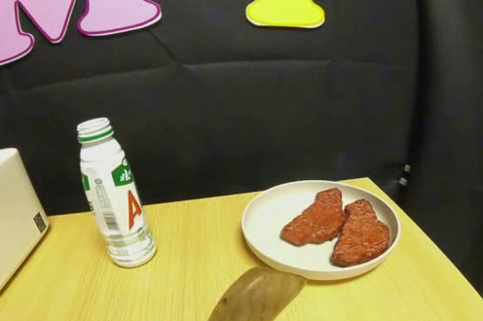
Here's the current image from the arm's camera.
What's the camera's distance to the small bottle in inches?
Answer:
Looks like 13.6 inches.
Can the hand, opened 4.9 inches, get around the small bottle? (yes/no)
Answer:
Yes
